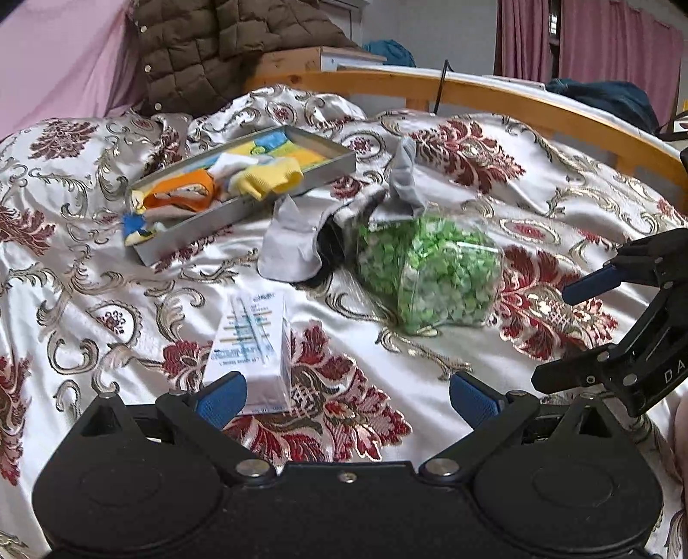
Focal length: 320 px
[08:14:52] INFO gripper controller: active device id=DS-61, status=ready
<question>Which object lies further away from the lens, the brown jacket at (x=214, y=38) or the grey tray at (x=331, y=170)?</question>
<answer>The brown jacket</answer>
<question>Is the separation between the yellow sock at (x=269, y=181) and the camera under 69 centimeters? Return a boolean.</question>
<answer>True</answer>
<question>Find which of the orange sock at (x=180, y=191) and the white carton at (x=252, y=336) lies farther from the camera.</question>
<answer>The orange sock</answer>
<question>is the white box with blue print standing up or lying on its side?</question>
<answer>it's standing upright on the bedspread.</answer>
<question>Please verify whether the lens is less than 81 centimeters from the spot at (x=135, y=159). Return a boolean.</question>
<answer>True</answer>
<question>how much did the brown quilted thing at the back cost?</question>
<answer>i can't tell its price from a photo.</answer>
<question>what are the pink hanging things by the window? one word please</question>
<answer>curtains</answer>
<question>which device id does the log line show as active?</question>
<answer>it's DS-61</answer>
